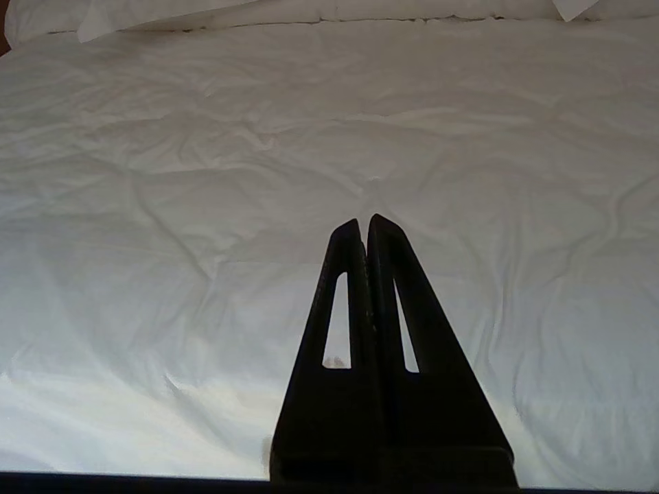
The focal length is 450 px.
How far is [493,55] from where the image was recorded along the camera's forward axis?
91.4cm

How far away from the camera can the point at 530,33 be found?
995 mm

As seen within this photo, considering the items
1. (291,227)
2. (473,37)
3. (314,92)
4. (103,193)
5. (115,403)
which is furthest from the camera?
(473,37)

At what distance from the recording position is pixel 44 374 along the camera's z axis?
0.413 metres

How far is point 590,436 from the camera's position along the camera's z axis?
381mm

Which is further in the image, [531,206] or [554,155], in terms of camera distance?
[554,155]

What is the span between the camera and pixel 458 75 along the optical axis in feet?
2.792

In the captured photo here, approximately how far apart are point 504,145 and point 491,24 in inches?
21.61

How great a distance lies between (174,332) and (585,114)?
701 millimetres

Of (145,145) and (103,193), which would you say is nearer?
(103,193)

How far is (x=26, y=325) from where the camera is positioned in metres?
0.435

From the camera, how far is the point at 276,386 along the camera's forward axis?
1.282 feet

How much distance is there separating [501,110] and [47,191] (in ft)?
2.262

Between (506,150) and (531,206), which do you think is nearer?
(531,206)

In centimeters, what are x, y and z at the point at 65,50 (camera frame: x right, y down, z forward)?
(-57.7, -42.9, 96.3)

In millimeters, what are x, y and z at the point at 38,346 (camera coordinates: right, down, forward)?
(-283, 97, 424)

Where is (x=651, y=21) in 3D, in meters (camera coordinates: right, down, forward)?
(0.733, -0.513, 1.015)

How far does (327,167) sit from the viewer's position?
61.8 centimetres

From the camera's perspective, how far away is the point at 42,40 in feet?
3.324

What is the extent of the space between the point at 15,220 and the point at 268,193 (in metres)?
0.309

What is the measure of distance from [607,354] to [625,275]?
0.102m

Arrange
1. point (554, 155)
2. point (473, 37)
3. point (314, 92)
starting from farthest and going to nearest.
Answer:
1. point (473, 37)
2. point (314, 92)
3. point (554, 155)

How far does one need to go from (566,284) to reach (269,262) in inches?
12.10
